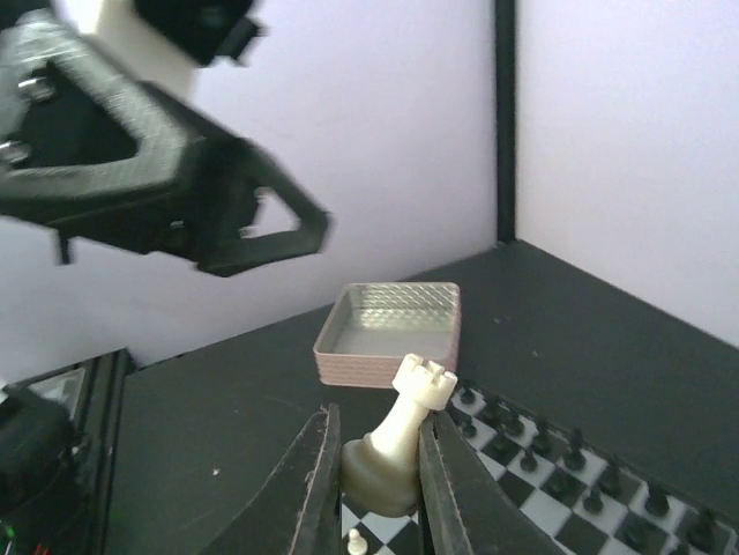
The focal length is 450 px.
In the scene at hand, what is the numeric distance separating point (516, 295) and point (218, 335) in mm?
496

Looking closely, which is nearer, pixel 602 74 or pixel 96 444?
pixel 96 444

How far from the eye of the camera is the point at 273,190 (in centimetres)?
19.1

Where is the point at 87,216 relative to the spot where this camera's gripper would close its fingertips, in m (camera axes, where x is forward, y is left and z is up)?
(0.043, 0.089, 0.052)

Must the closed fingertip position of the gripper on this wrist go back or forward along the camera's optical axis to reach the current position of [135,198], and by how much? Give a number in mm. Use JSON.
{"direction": "forward", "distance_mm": 30}

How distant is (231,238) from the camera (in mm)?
208

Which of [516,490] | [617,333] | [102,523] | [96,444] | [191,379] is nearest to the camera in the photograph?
[516,490]

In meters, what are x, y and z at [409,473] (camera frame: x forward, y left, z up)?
(0.083, -0.008, -0.036)

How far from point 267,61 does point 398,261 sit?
0.404m

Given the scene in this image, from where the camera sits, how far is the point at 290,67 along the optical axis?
0.648 m

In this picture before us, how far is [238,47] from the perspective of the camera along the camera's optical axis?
20.2 cm

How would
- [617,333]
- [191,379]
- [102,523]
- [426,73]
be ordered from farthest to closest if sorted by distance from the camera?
[426,73] > [191,379] > [617,333] > [102,523]

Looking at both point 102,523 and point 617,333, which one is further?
point 617,333

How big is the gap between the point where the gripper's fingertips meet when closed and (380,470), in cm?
1.3

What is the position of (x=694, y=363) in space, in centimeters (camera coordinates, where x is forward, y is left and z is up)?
(51.4, -38.0, -9.8)

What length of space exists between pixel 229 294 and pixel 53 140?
62.6 centimetres

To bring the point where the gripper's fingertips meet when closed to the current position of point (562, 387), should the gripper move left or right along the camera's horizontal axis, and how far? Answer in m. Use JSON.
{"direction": "right", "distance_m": 0.222}

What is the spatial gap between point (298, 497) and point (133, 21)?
0.637 feet

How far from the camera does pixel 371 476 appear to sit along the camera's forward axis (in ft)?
0.266

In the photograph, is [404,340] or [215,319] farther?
[215,319]

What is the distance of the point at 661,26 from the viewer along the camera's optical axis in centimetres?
51.3

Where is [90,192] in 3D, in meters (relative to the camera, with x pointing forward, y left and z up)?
(0.127, 0.078, 0.024)

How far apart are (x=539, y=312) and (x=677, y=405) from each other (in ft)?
0.691

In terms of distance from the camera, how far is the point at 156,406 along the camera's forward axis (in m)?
0.593

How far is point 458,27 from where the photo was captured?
2.352ft

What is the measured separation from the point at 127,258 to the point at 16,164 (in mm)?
585

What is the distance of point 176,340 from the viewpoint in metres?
0.749
